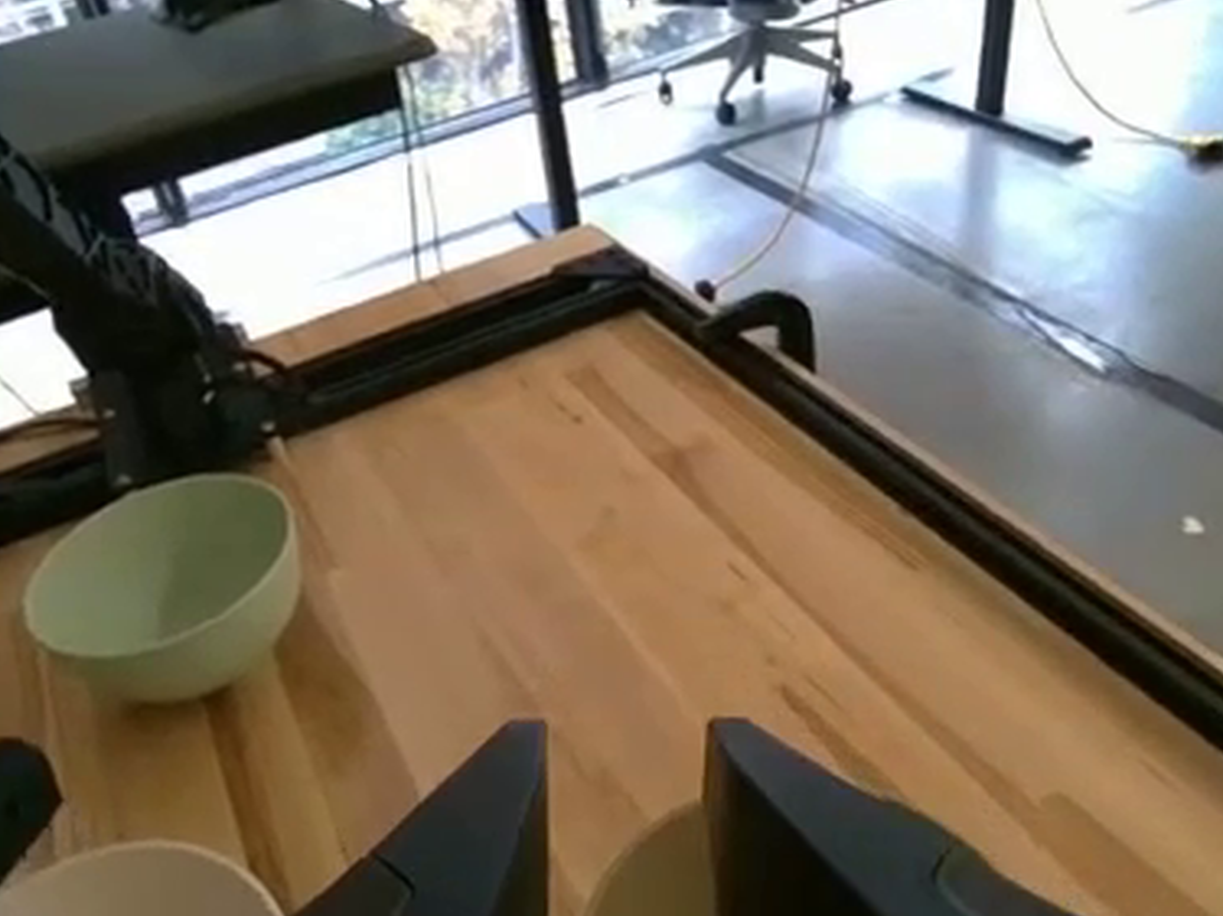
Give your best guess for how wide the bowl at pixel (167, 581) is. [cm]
14.8 cm.
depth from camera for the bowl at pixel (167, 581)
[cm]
63.6 cm.
